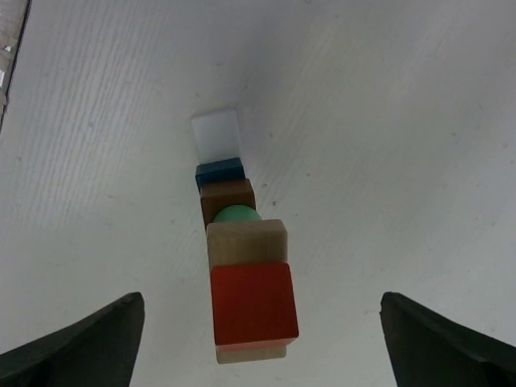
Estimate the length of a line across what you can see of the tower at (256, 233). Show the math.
True size ≈ 3.0 cm
Endpoints: (205, 239), (285, 230)
Size in the image = √((285 − 205)² + (239 − 230)²) = 81 px
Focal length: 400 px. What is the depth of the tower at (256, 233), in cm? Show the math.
Distance from the camera = focal length × true size ÷ size in the image = 400 × 3.0 ÷ 81 = 14.8 cm
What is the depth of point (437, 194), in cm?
31.3
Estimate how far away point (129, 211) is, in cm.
28.5
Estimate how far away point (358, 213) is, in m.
0.31
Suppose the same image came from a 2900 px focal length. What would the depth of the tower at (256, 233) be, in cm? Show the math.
Distance from the camera = focal length × true size ÷ size in the image = 2900 × 3.0 ÷ 81 = 107.4 cm
